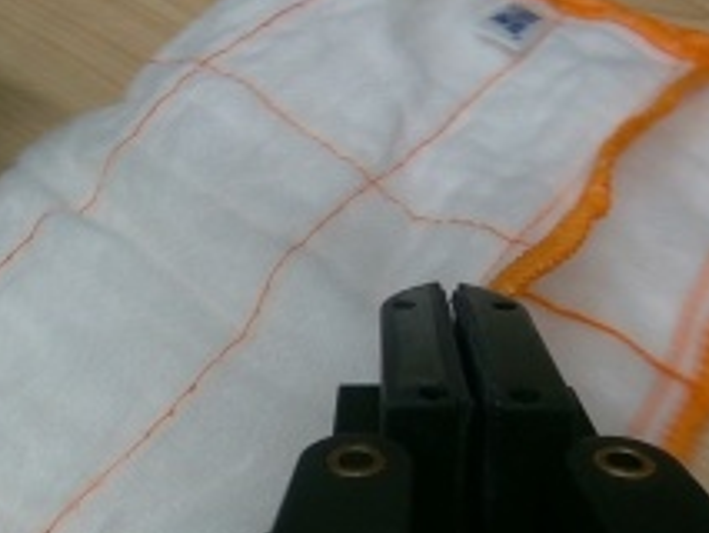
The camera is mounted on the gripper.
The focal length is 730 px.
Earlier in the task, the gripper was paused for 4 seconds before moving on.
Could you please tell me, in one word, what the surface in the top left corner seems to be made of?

Wood

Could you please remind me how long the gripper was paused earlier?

For 4 seconds

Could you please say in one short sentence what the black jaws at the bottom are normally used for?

They are used for gripping and picking up objects.

How much further from the lens than point (x=244, y=148) is point (x=171, y=14) (cm)? Reply in plain English.

It's 3.2 cm farther away.

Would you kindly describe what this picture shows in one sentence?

A black gripper is held over a white cloth with orange stitching and an orange edge, lying on a wood-look surface.

